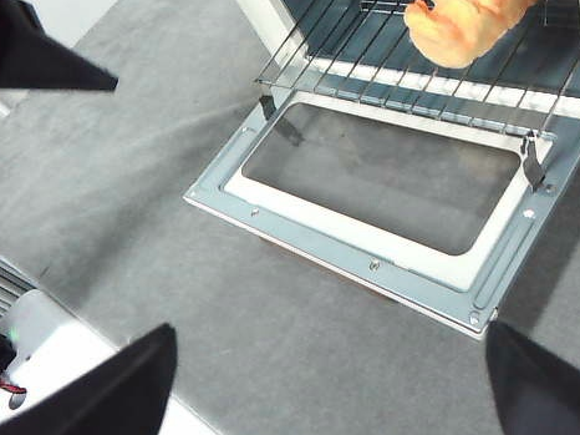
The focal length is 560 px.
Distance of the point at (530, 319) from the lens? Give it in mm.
346 mm
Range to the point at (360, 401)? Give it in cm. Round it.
37 cm
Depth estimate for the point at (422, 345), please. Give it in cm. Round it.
37 cm
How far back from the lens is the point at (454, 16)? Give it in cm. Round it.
36 cm
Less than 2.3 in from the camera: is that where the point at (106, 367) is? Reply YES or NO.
NO
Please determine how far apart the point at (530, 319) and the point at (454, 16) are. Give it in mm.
201 mm
